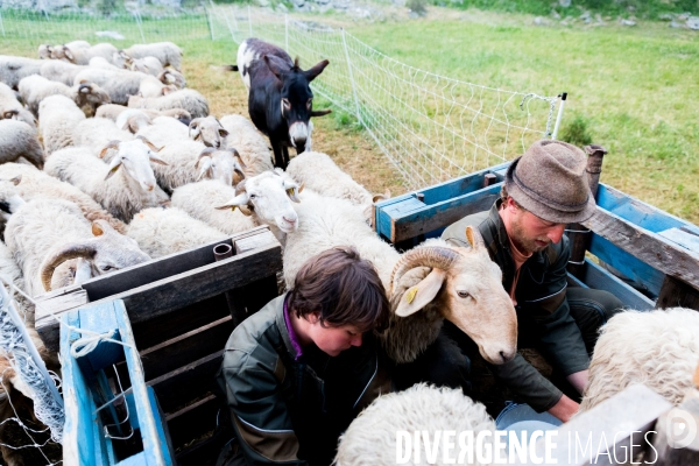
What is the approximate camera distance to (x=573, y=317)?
2.70 meters

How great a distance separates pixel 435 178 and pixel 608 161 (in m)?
2.96

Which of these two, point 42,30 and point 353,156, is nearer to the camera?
point 353,156

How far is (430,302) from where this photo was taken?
86.0 inches

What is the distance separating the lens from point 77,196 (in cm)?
429

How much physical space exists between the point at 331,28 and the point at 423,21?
623 cm

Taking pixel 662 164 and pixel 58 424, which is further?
pixel 662 164

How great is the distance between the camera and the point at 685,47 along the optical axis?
1391 cm

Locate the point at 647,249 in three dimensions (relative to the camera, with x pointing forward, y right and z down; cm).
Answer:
(222, 152, 9)

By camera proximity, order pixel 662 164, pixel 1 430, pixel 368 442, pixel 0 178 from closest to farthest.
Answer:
pixel 368 442, pixel 1 430, pixel 0 178, pixel 662 164

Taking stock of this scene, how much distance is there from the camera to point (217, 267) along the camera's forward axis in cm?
207

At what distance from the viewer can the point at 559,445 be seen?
0.73 m

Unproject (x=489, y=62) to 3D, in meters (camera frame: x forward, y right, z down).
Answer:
(12.40, 4.00, -4.86)

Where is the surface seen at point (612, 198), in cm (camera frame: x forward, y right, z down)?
(283, 171, -22)

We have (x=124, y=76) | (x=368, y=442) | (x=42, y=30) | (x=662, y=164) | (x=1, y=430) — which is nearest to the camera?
(x=368, y=442)

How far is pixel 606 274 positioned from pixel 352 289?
2111 mm

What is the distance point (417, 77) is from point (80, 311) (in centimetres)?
1034

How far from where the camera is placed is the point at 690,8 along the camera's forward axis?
68.2ft

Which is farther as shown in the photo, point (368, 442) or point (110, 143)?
point (110, 143)

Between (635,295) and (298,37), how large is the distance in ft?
44.6

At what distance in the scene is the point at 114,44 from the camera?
18.8m

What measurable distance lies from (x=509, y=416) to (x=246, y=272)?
64.9 inches

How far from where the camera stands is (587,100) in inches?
366
